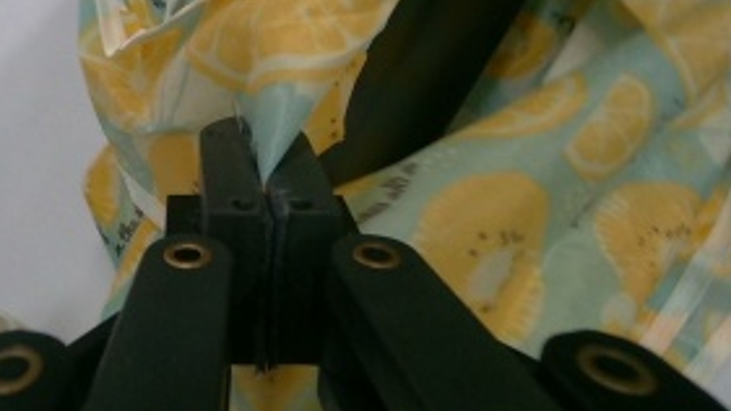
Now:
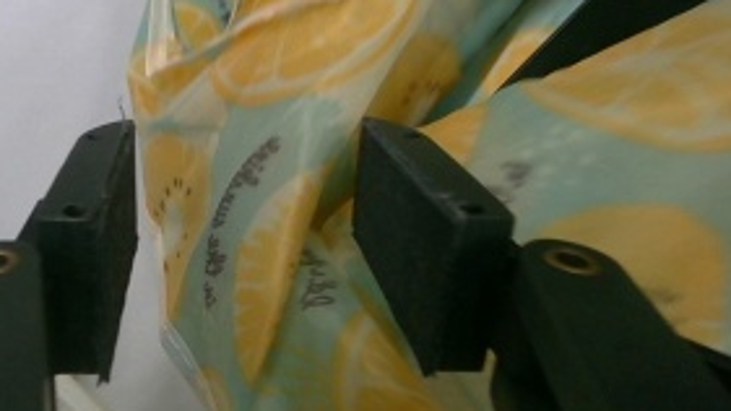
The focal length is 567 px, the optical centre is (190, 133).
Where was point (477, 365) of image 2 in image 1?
on the gripper
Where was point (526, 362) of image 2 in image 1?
on the gripper
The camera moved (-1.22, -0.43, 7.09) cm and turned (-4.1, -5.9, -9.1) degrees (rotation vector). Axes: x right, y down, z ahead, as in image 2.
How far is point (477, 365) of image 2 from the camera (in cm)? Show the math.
In image 1: it moves with the camera, so can't triangulate
Depth by eye ≈ 7.5 cm
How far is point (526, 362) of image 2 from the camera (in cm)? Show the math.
In image 1: it moves with the camera, so can't triangulate
Depth by eye ≈ 6.5 cm
